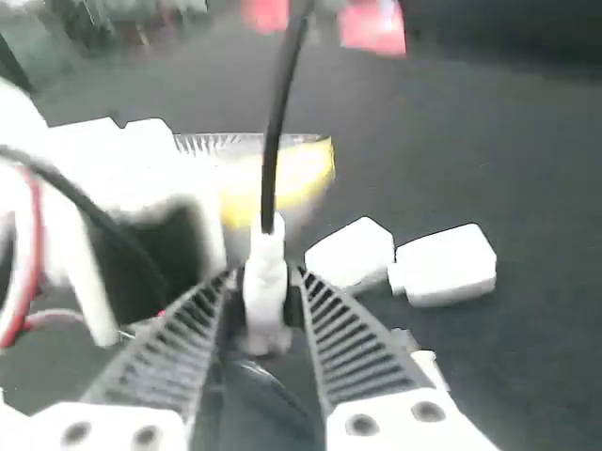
Of point (594, 104) and the white two-prong plug @ (264, 283), the lower depth value goes to the white two-prong plug @ (264, 283).
The distance of point (594, 104) from point (511, 334) is about 230 mm.
Ranking point (196, 185) and point (396, 431) by depth, the farther comes out as point (196, 185).
Of point (249, 107) and point (422, 205), the more distant from the viewpoint is point (249, 107).
Point (511, 334) lies at roughly 226 mm from the camera.
The camera sees point (304, 55) at a depth of 526 mm.
